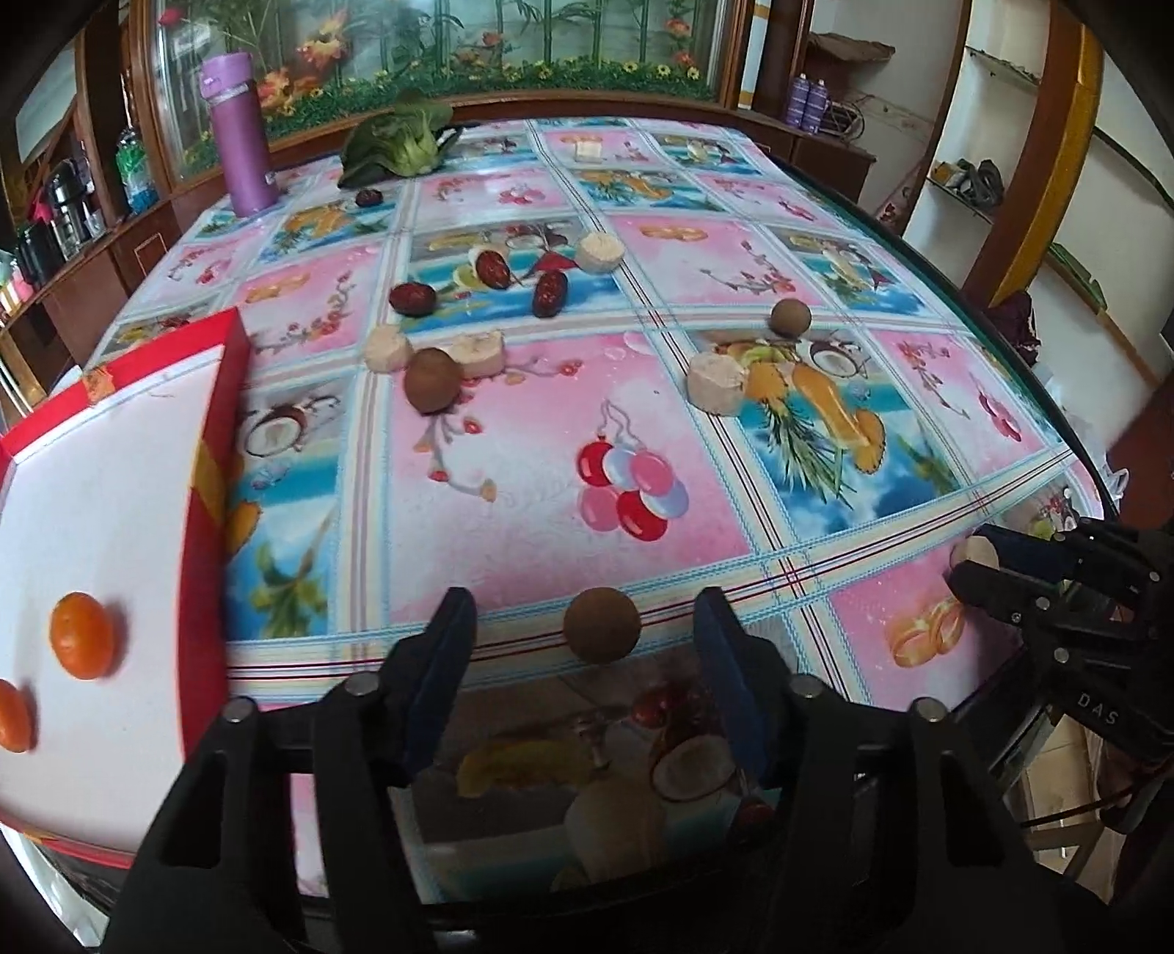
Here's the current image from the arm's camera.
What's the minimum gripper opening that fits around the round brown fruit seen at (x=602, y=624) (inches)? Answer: That'd be about 0.8 inches.
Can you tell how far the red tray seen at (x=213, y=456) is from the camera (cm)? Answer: About 13.7 centimeters.
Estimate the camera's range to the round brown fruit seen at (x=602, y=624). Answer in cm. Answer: 11.5 centimeters from the camera.
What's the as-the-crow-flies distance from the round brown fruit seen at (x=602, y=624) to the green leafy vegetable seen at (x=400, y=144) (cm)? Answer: Just about 47.0 centimeters.
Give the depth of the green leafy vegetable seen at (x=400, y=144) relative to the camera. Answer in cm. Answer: Depth: 32.8 centimeters.
